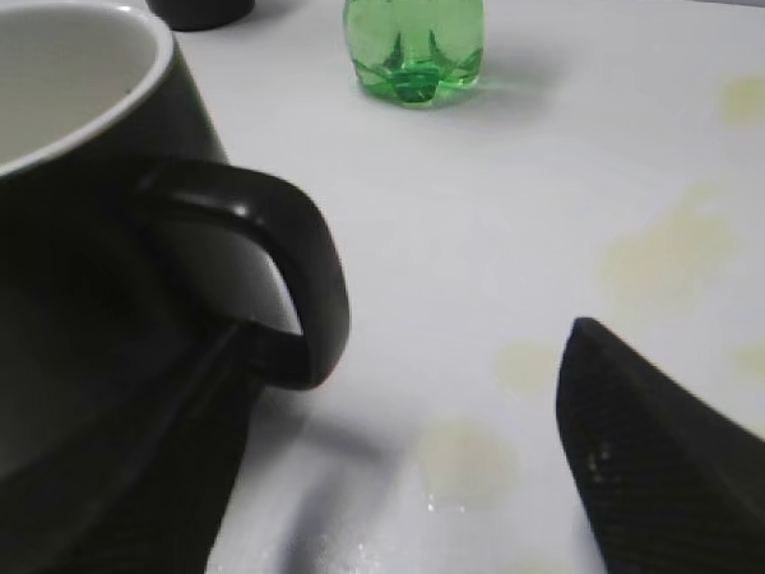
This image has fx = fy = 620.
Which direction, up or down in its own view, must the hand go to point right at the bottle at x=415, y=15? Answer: up
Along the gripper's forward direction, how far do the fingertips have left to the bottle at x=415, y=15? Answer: 16 cm
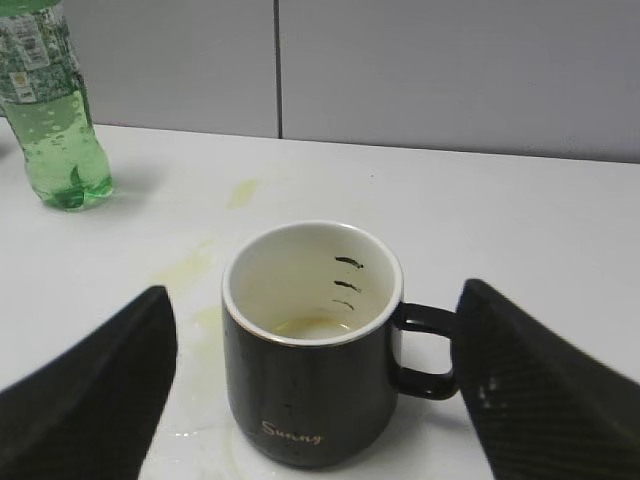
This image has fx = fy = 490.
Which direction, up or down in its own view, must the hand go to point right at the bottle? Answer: up
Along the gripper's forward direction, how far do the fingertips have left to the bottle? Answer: 25 cm
